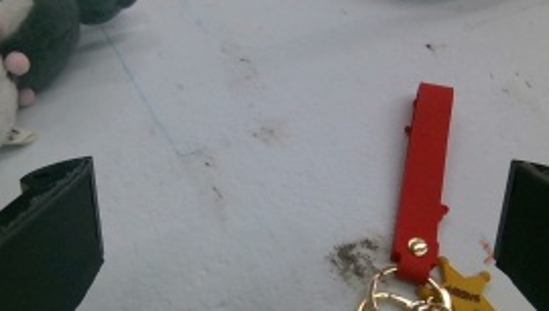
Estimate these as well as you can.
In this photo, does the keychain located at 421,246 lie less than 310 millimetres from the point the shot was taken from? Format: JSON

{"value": true}

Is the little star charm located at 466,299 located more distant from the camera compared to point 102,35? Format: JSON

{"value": false}

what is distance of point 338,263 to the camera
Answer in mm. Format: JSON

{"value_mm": 173}

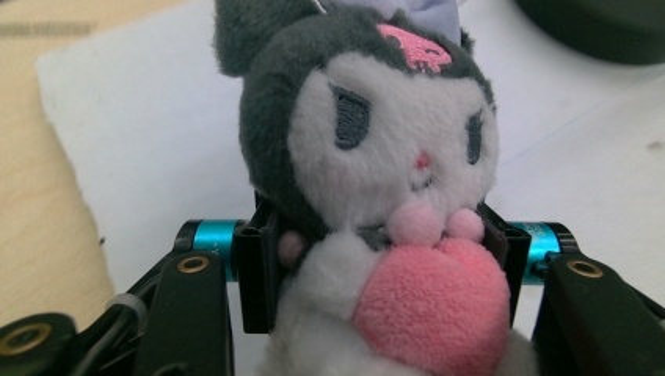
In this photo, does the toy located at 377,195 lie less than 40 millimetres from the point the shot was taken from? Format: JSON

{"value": false}

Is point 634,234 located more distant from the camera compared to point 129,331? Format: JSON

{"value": true}

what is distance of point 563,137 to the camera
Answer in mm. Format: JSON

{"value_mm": 208}

